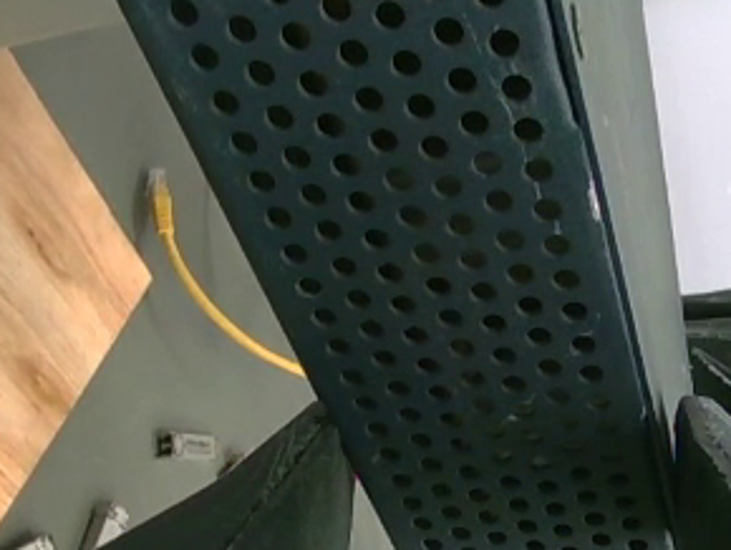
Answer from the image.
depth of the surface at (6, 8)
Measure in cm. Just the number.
34.5
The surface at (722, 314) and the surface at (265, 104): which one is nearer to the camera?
surface at (265, 104)
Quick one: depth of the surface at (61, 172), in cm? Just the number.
51.4
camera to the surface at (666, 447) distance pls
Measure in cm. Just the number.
13.0
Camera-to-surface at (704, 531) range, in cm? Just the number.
10.7
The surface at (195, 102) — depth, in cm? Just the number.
10.7
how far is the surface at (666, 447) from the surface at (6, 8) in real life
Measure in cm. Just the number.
28.9
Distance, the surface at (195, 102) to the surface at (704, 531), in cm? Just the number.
7.3
